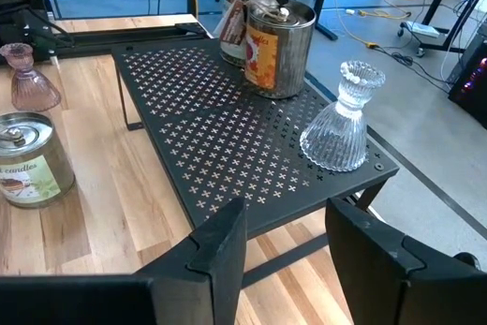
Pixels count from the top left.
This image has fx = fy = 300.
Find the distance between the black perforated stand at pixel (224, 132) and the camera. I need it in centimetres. approximately 30.8 cm
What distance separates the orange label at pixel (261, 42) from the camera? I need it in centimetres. approximately 32.4 cm
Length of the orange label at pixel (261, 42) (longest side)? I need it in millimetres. approximately 60 mm
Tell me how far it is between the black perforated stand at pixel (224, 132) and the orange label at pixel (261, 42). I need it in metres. approximately 0.106 m
